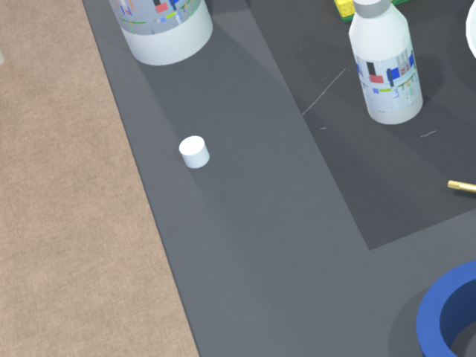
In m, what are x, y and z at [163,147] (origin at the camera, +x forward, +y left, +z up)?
(1.025, 0.068, 0.029)

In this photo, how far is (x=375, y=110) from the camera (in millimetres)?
963

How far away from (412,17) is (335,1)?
0.081 meters

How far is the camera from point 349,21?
1076mm

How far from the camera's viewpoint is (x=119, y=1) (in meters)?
1.058

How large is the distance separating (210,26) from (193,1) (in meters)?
0.046

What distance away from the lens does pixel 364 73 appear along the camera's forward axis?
3.064ft

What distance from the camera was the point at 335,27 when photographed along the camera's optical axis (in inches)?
42.32

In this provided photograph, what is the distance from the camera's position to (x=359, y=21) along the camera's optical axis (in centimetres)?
90.3

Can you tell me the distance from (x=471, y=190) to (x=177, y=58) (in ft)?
1.171

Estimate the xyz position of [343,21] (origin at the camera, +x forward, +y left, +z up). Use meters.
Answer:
(1.075, -0.102, 0.152)

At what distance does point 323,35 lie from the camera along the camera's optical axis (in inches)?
42.21

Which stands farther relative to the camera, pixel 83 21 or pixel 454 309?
pixel 83 21

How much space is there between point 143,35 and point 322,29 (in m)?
0.174

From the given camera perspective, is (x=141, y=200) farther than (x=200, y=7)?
Yes

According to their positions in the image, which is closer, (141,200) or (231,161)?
(231,161)

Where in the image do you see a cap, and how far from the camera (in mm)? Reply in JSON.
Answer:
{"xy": [194, 152], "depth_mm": 983}

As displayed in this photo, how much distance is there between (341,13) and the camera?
106.8 cm
